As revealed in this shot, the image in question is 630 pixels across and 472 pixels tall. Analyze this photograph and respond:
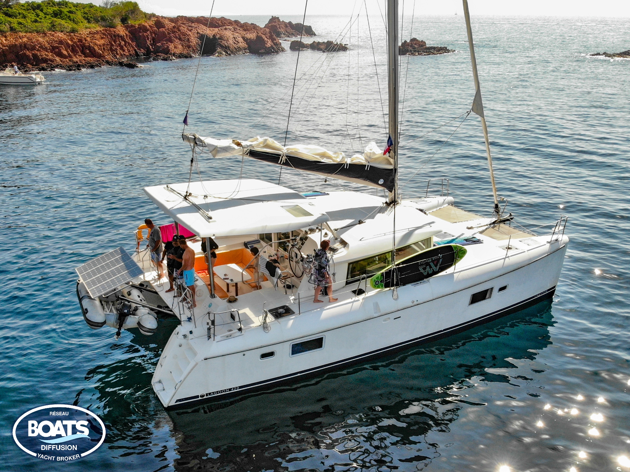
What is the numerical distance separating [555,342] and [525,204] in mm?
9092

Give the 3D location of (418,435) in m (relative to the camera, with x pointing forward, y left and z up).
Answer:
(10.23, -2.09, -4.03)

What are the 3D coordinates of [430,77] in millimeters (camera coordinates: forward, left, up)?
(54406, -12431, 17063)

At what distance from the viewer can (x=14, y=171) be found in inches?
1032

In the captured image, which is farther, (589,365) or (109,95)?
(109,95)

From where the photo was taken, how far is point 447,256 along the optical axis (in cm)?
1225

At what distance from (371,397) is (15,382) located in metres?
8.01

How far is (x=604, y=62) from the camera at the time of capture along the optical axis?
6297 centimetres

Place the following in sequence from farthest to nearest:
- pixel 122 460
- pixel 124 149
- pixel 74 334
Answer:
pixel 124 149, pixel 74 334, pixel 122 460

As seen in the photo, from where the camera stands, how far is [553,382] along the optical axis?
11.6 m

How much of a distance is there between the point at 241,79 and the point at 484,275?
50668mm

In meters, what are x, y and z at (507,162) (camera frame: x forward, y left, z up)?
(25.92, -9.87, 3.78)

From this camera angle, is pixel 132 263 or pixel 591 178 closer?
pixel 132 263

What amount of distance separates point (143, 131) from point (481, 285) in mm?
28154

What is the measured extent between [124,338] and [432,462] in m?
8.27

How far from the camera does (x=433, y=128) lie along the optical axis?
33.0m

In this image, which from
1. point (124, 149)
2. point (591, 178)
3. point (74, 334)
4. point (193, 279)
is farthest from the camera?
point (124, 149)

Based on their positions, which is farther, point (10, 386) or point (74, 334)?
point (74, 334)

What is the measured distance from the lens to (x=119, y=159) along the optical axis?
1111 inches

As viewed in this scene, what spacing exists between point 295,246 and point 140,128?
2671 centimetres

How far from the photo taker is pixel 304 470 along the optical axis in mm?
9336

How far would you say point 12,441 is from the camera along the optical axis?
9.78 metres

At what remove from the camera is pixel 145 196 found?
22641 millimetres
